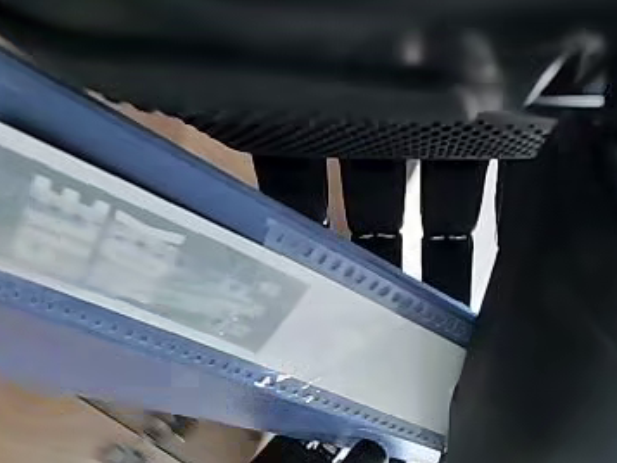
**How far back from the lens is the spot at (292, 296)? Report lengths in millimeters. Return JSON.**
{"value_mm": 88}

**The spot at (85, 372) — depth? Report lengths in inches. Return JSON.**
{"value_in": 5.2}

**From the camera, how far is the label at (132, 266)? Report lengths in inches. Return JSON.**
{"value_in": 3.2}

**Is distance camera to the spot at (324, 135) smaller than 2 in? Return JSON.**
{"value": false}

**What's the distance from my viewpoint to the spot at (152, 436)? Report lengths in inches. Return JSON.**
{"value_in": 22.3}

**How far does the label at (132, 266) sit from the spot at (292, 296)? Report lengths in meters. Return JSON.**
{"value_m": 0.024}

